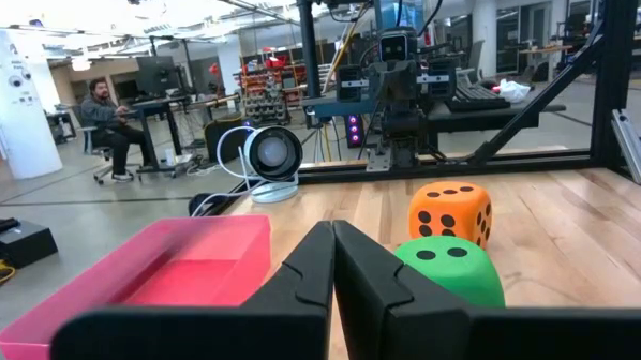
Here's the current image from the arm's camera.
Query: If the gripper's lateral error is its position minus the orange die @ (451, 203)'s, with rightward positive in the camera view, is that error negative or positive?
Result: negative
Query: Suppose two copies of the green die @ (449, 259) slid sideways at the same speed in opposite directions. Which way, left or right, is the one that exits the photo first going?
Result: right
